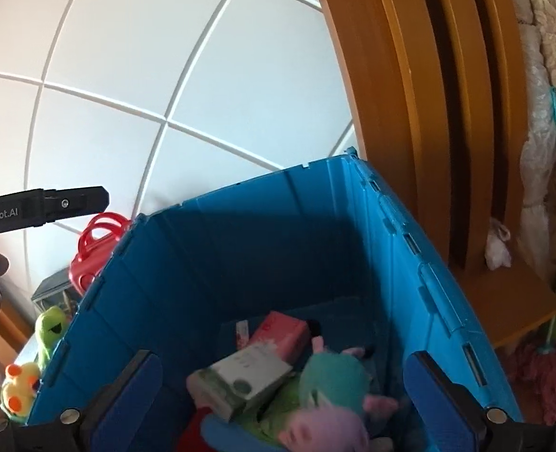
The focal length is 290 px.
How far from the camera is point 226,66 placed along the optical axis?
2.041 feet

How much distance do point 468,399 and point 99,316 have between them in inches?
15.66

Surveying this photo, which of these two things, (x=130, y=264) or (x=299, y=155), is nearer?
(x=130, y=264)

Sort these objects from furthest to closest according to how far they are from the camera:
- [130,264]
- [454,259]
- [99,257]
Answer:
[454,259]
[99,257]
[130,264]

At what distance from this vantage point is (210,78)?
0.634 metres

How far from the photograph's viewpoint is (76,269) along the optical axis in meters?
0.642

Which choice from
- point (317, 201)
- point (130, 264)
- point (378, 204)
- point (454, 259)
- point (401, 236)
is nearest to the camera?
point (401, 236)

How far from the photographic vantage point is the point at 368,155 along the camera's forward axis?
2.099ft

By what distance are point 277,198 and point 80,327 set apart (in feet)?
1.196

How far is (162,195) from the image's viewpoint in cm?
76.4

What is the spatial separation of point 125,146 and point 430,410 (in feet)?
2.657

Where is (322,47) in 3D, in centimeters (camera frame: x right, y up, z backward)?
(10.3, 43.4, -61.2)

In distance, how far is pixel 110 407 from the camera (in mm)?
64

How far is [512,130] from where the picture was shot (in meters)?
0.564

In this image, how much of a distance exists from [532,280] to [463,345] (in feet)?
3.014

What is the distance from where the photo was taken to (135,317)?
0.390m

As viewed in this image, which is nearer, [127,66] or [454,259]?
[127,66]

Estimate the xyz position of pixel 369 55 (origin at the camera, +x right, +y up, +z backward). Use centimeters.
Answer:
(18.5, 36.6, -52.6)

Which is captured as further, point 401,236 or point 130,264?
point 130,264

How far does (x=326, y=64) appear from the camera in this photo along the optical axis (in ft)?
2.077

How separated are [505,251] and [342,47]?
75.2 cm

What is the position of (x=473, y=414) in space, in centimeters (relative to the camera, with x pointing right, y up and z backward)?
(5.6, -5.1, -5.7)
